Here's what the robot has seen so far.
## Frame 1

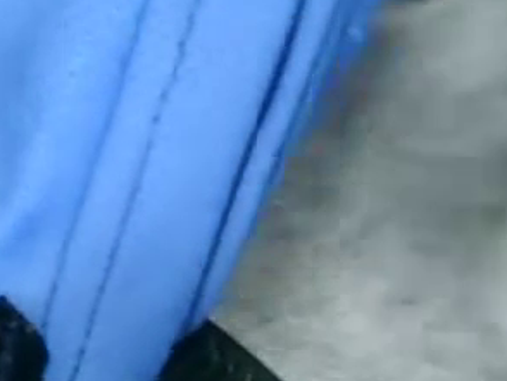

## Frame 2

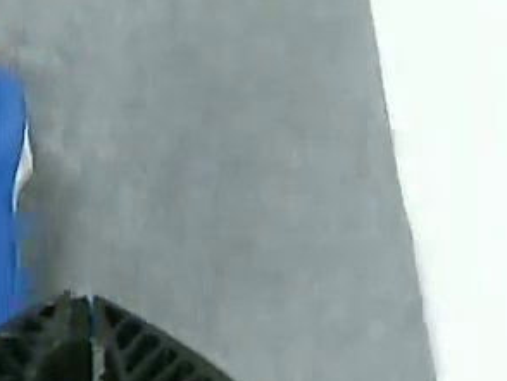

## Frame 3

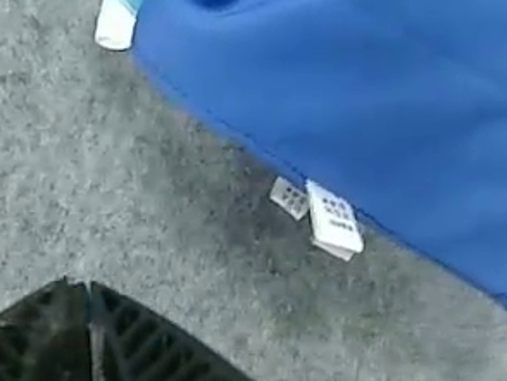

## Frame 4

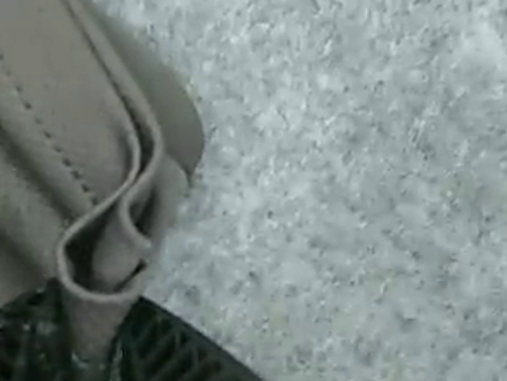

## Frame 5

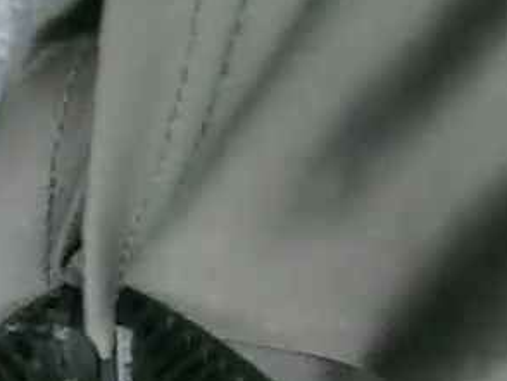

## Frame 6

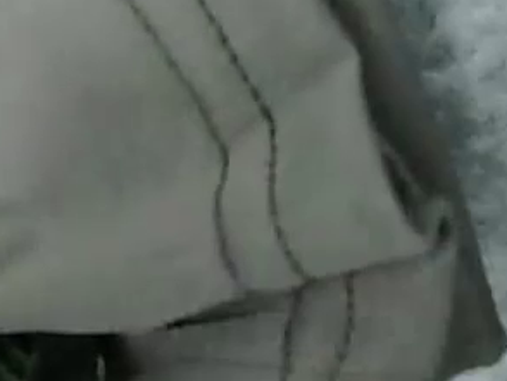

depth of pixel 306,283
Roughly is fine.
118 millimetres

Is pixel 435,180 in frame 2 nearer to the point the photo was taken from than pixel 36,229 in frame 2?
no

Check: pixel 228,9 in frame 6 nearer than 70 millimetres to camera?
no

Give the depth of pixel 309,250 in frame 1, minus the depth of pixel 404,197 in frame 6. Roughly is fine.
27 millimetres

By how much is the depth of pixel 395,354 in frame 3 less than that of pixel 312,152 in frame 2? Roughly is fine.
147 millimetres

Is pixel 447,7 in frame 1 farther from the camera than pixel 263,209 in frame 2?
no

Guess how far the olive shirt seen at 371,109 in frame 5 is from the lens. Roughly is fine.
123 millimetres

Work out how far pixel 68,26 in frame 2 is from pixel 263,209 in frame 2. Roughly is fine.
140 millimetres

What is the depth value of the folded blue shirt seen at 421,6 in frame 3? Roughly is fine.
210 millimetres

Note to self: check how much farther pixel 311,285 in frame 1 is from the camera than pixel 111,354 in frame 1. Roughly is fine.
31 millimetres

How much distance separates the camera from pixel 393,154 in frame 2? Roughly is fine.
486 millimetres

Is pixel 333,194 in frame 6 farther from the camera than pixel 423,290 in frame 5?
no

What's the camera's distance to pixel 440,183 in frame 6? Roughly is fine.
116 millimetres

